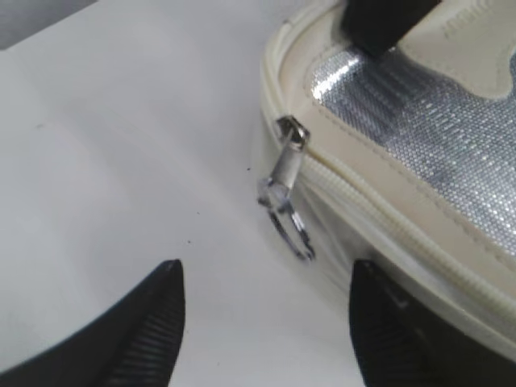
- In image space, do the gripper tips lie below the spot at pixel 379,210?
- Yes.
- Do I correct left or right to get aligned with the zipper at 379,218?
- From what I can see, right.
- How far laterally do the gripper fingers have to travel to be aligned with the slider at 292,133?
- Around 0.7 cm right.
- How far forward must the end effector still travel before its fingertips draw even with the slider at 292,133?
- That'd be 1.1 cm.
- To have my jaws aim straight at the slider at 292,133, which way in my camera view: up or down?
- Camera frame says up.
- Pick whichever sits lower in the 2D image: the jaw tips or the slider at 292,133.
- The jaw tips are lower in the 2D image.
